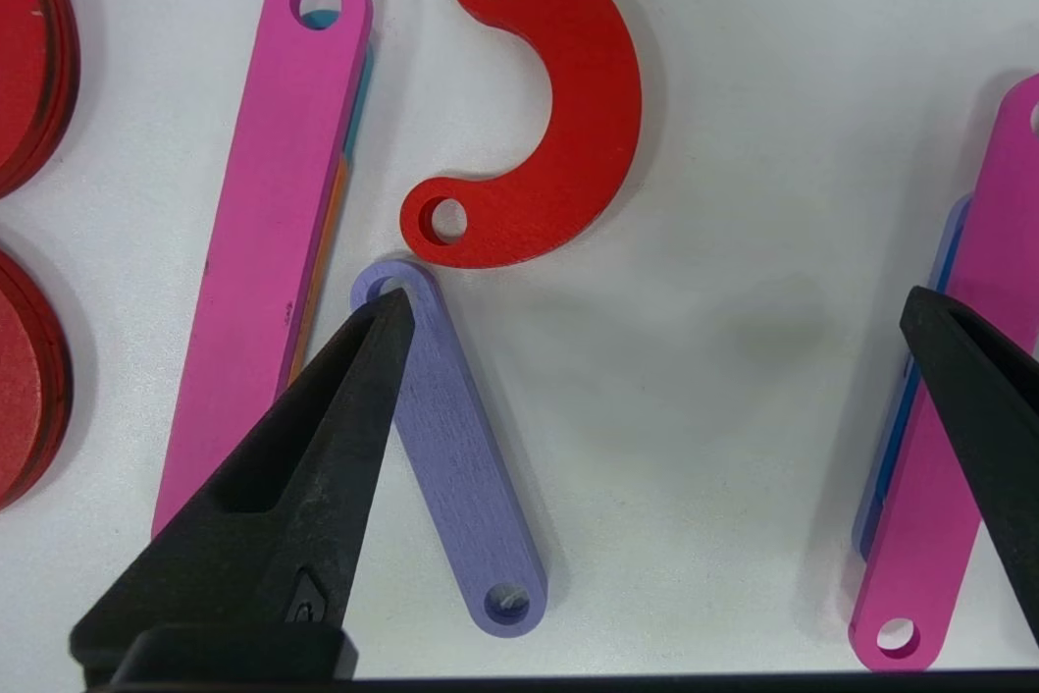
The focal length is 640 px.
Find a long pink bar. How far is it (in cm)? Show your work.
Pixel: (304, 61)
Edge pixels: (209, 249), (311, 272)
Size in the image = sqrt((311 - 209)**2 + (272 - 249)**2) = 105 px
Actual size ~ 2.1 cm
Distance from the camera = focal length * actual size / size in the image = 640 * 2.1 / 105 = 12.8 cm
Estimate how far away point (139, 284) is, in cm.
13.7
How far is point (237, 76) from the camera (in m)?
0.133
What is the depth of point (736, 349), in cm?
14.0
